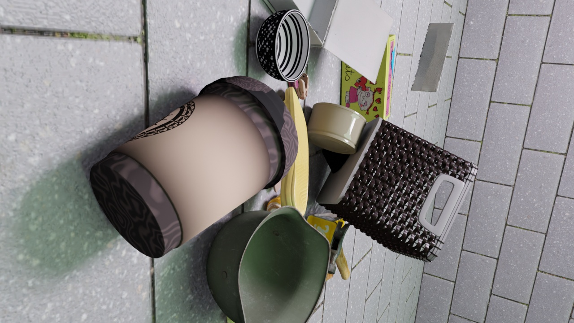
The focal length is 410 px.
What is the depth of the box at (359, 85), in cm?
106.6
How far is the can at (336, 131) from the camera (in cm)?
93.3
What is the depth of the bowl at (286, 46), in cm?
72.3
